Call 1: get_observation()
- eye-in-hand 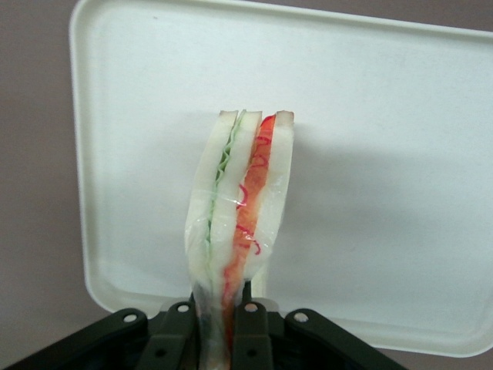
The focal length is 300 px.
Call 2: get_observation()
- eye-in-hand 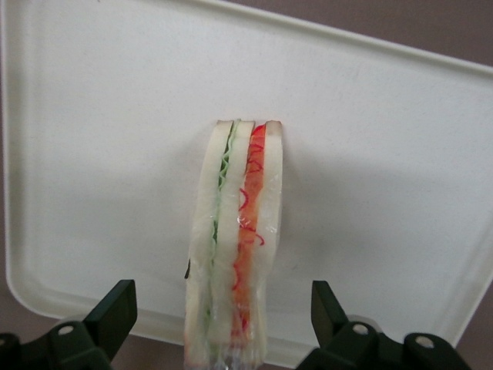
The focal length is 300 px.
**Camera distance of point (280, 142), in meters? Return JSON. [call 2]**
{"result_m": 0.19}

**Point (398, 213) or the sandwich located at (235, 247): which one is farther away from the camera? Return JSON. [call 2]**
{"result": "point (398, 213)"}

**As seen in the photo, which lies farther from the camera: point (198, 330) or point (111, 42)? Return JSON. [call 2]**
{"result": "point (111, 42)"}

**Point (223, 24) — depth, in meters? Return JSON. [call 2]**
{"result_m": 0.20}

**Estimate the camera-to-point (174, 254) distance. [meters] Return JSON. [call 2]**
{"result_m": 0.25}

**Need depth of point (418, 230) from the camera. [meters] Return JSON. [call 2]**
{"result_m": 0.23}

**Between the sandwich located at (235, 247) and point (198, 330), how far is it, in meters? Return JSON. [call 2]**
{"result_m": 0.05}

